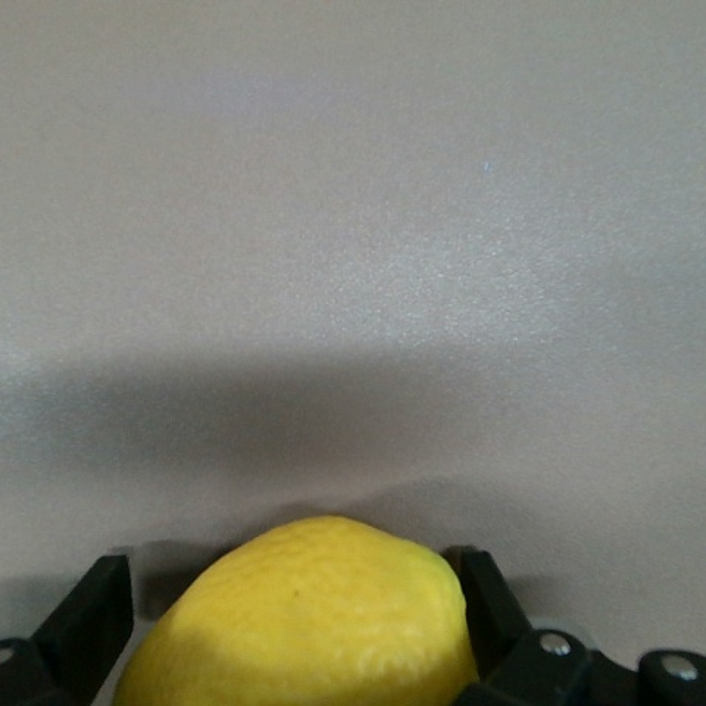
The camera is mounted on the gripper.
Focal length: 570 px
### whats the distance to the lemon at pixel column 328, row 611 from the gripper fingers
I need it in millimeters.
Distance is 52 mm.

